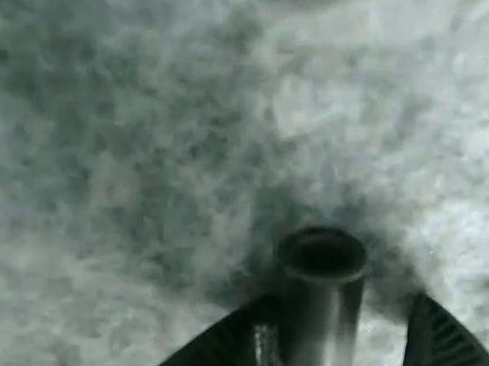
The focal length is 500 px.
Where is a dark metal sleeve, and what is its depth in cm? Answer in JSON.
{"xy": [321, 307], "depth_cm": 9.8}
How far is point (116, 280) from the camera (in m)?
0.104
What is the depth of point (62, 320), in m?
0.109
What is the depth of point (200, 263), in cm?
10.5
